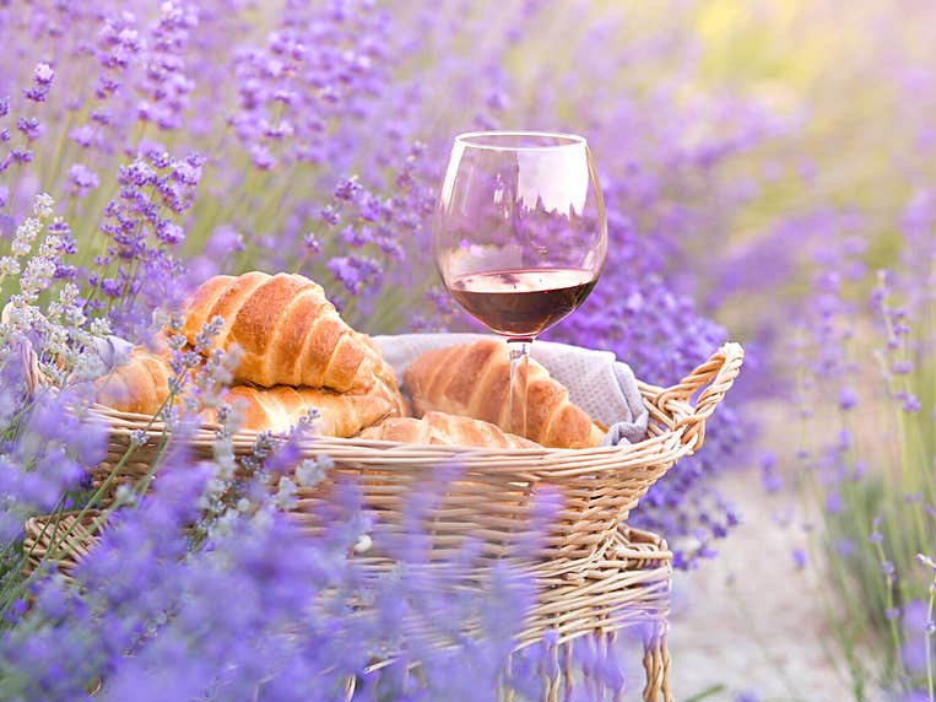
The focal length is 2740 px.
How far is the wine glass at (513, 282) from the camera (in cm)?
136.9
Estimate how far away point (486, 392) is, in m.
1.449
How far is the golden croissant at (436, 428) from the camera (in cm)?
136.4
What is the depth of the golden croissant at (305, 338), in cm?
138.8
